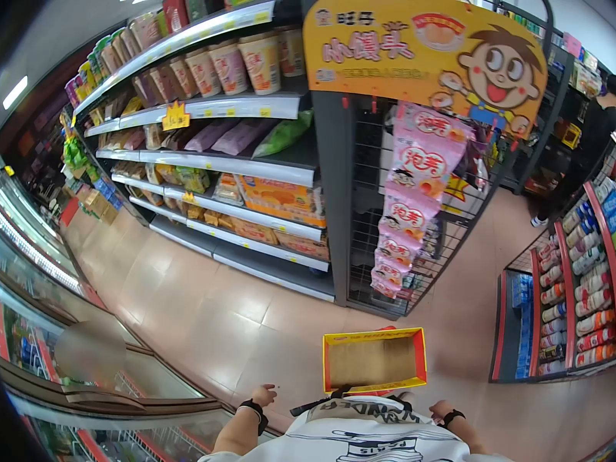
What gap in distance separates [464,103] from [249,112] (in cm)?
40.6

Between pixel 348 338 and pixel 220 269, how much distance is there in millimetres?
1218

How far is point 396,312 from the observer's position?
116.5 cm

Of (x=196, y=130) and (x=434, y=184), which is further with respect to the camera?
(x=196, y=130)

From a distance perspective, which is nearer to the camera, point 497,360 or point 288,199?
point 288,199

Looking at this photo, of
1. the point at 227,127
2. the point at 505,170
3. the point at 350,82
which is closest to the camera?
the point at 350,82

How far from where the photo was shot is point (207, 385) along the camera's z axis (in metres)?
1.139

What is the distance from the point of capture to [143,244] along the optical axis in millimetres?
1881

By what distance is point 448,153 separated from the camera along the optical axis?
304 millimetres

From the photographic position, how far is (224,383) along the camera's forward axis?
45.27 inches

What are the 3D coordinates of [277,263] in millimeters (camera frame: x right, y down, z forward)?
(-182, 189, 1371)

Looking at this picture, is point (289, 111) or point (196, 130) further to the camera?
point (196, 130)

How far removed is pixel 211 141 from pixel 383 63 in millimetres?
569

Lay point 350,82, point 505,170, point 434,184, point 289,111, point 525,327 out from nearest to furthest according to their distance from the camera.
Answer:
1. point 350,82
2. point 434,184
3. point 289,111
4. point 525,327
5. point 505,170

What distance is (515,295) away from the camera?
959mm

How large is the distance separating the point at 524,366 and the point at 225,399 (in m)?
1.718

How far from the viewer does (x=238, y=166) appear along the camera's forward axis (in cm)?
62.2

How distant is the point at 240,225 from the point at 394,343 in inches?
33.18

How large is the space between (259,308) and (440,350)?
1182 millimetres

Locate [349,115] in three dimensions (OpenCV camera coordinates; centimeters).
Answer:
(6.7, -19.4, 35.9)

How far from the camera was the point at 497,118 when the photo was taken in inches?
8.63

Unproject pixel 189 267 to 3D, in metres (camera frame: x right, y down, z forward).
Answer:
(-0.946, 0.291, 1.701)

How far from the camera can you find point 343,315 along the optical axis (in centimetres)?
134.6
